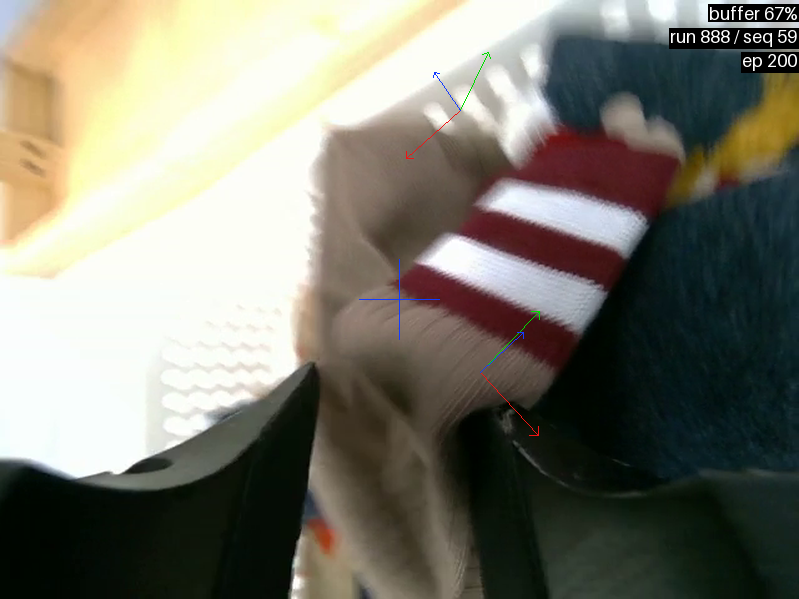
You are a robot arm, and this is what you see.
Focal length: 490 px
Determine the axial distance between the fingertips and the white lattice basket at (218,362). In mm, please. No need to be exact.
about 64 millimeters
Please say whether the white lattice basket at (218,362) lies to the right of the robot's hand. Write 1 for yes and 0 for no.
0
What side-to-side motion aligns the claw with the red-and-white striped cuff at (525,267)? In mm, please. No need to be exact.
right: 33 millimeters
